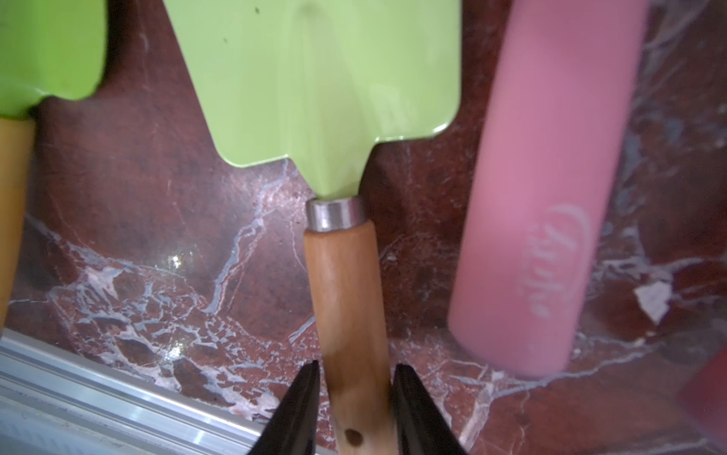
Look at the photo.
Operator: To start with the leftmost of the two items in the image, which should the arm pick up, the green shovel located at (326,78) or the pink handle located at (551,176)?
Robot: the green shovel
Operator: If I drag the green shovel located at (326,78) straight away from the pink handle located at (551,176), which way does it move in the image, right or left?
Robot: left
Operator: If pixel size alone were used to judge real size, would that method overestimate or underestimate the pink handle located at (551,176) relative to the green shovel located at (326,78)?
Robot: overestimate
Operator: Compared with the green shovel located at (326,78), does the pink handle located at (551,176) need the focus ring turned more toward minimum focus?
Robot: yes
